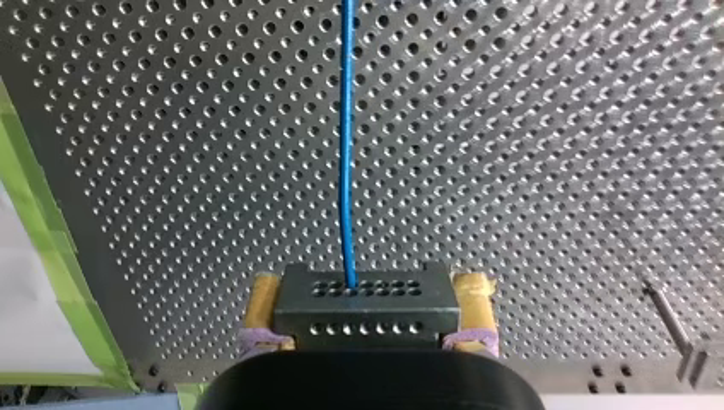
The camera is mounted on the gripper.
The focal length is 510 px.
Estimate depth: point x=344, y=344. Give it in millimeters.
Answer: 114 millimeters
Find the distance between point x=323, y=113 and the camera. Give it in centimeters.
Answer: 40.0 centimeters
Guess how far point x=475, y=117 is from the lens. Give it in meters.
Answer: 0.394 meters
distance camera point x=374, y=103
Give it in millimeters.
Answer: 393 millimeters
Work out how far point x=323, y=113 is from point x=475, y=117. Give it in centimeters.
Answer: 11.7 centimeters
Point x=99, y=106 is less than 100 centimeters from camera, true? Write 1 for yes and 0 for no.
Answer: 1
